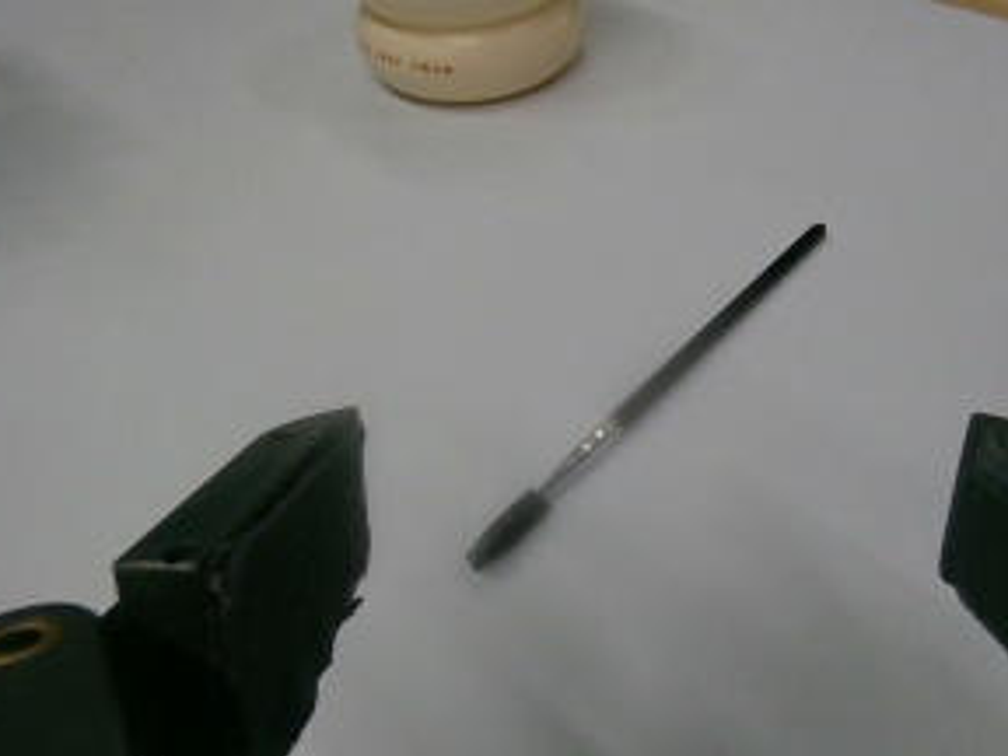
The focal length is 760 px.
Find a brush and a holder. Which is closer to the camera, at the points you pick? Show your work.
Brush: pixel (663, 372), depth ≈ 22.6 cm
Holder: pixel (474, 47), depth ≈ 30.7 cm
Comparison: 22.6 < 30.7
Closer: brush
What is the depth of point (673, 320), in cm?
24.2
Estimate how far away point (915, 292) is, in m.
0.244
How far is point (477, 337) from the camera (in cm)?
24.2
